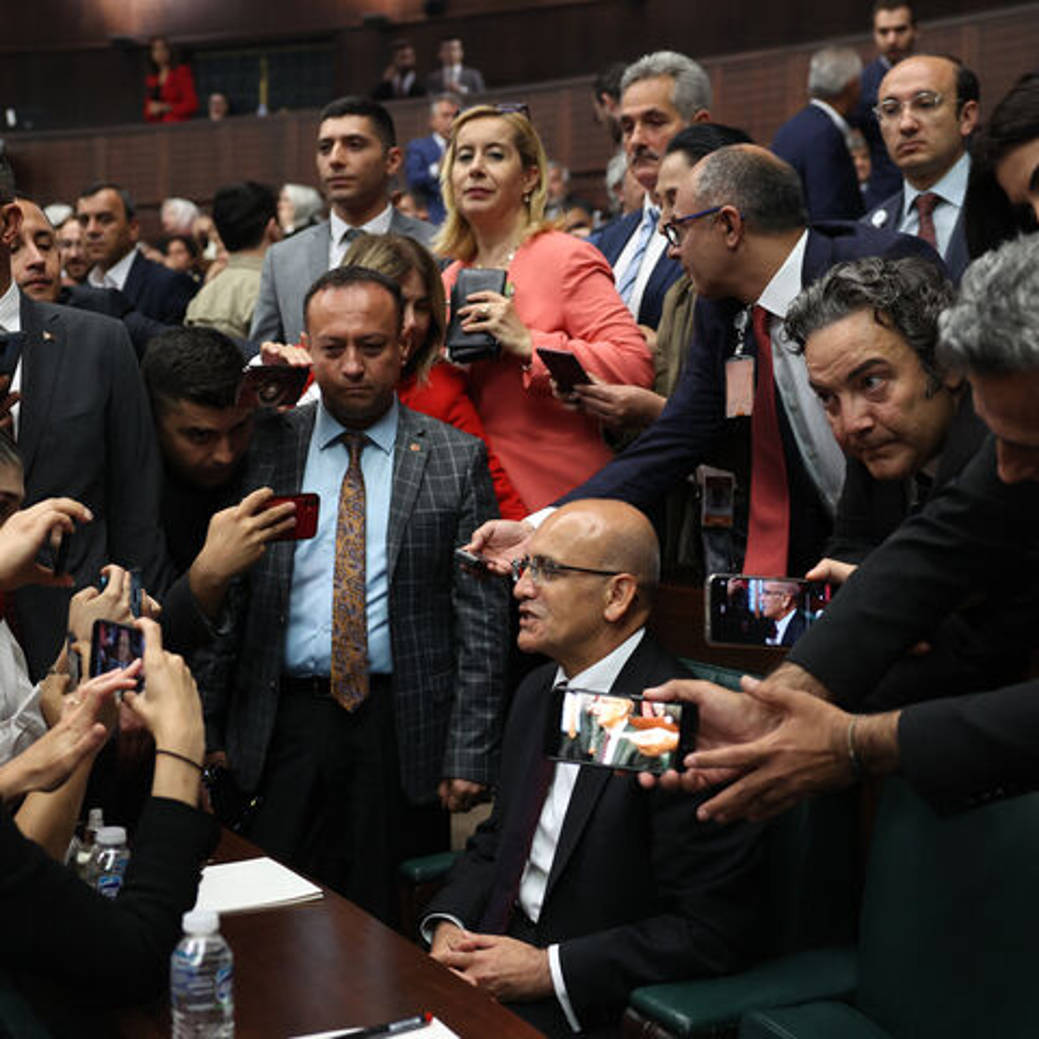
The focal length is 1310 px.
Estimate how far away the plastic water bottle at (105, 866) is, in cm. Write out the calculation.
Opposite edges: (119, 826), (103, 894)
Actual size ≈ 10.0 cm
Apparent size = √((119 − 103)² + (894 − 826)²) = 70 px
Depth = focal length × actual size ÷ apparent size = 1310 × 10.0 ÷ 70 = 187.1 cm
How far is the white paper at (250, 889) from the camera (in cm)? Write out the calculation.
Opposite edges: (194, 907), (320, 888)
Actual size ≈ 18.9 cm
Apparent size = √((320 − 194)² + (907 − 888)²) = 127 px
Depth = focal length × actual size ÷ apparent size = 1310 × 18.9 ÷ 127 = 195.0 cm
